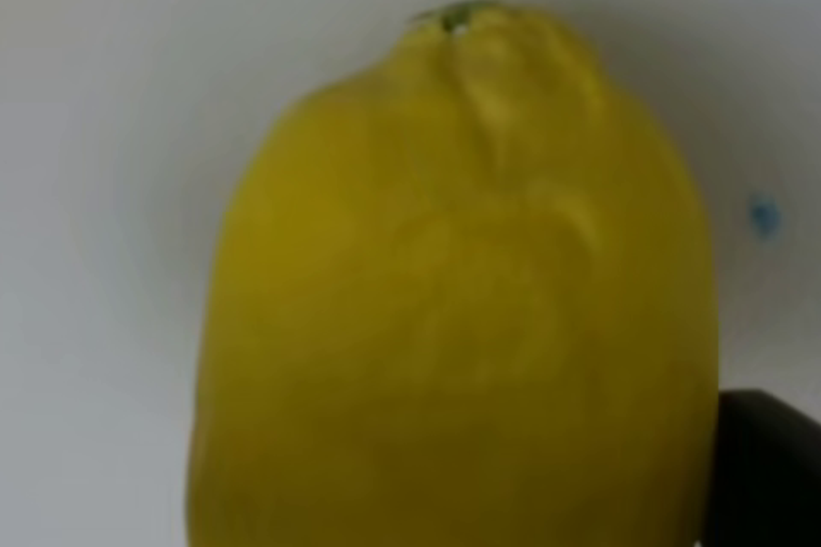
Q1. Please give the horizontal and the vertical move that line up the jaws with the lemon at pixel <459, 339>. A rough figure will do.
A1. 1 centimeter right; 2 centimeters up.

